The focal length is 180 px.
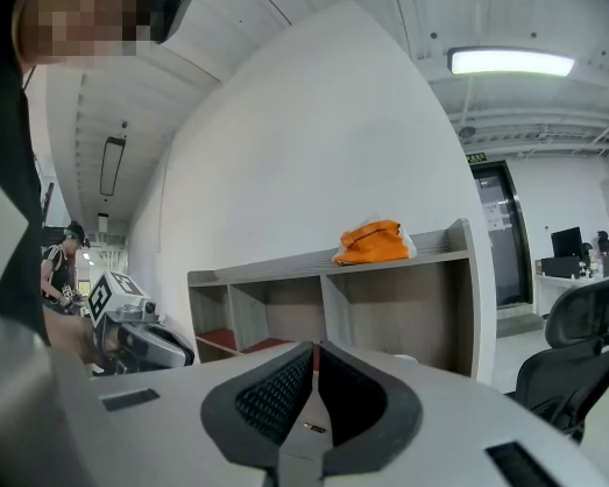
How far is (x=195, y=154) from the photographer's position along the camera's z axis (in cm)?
108.2

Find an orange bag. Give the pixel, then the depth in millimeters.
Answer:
(376, 244), 327 millimeters

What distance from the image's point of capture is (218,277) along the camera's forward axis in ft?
2.382

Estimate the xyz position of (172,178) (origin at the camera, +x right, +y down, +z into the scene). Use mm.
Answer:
(-1129, -570, 1308)

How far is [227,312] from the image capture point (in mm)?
689

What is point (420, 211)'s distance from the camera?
1.146 ft

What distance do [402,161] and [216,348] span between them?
93.6cm

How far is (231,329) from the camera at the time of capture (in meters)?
0.669

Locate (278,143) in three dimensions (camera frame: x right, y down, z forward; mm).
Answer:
(-99, -373, 620)

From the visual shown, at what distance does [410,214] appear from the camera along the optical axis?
0.362 m

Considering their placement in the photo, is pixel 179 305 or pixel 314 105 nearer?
pixel 314 105

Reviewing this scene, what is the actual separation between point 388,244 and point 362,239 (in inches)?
2.03

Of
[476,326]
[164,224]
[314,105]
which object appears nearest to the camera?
[476,326]

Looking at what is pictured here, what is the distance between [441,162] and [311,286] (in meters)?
0.467

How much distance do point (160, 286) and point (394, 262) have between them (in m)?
1.759

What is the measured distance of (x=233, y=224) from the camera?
708 millimetres

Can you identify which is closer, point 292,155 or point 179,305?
point 292,155

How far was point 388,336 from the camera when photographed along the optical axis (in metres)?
0.357
